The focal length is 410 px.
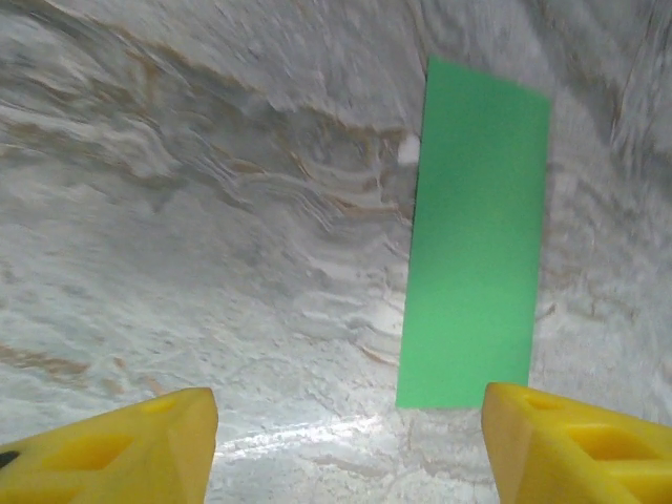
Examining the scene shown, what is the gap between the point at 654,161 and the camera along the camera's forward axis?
0.340 m

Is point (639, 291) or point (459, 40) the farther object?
point (639, 291)

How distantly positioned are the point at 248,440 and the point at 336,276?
8.7cm

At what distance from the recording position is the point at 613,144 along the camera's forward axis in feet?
1.028

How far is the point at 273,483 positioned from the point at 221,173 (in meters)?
0.146

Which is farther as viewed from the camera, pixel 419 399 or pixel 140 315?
pixel 419 399

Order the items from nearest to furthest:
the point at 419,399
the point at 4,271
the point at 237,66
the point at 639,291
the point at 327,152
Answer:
1. the point at 4,271
2. the point at 237,66
3. the point at 327,152
4. the point at 419,399
5. the point at 639,291

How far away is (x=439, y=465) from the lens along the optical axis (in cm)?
23.9

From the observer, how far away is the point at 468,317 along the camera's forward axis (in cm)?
24.8

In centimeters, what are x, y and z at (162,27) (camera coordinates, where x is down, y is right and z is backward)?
(-9.3, -7.4, -16.9)

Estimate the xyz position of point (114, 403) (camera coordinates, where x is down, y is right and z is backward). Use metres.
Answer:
(0.060, -0.091, -0.163)

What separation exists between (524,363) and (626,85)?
0.235m

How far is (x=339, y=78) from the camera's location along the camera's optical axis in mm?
207

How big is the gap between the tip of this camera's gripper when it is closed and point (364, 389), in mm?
129

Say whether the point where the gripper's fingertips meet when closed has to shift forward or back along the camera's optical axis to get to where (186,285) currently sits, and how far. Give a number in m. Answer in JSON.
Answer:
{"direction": "forward", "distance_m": 0.082}

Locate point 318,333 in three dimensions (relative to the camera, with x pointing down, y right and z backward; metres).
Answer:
(0.040, -0.011, -0.203)

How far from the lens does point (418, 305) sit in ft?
0.757

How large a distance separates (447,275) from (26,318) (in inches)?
7.86

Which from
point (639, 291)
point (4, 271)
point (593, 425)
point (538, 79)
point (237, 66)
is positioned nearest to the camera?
point (593, 425)

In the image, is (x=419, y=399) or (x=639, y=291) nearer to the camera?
(x=419, y=399)

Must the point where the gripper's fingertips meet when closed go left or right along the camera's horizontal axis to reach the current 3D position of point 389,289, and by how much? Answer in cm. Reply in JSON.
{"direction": "right", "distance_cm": 2.4}

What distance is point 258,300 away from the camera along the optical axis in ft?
0.622

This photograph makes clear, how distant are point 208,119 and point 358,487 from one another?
0.197 m

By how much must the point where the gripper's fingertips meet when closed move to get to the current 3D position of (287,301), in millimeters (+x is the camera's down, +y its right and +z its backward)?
(-12, -27, -103)

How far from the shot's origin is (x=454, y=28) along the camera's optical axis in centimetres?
24.0

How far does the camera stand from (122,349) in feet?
0.539

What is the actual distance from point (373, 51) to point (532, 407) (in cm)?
19.5
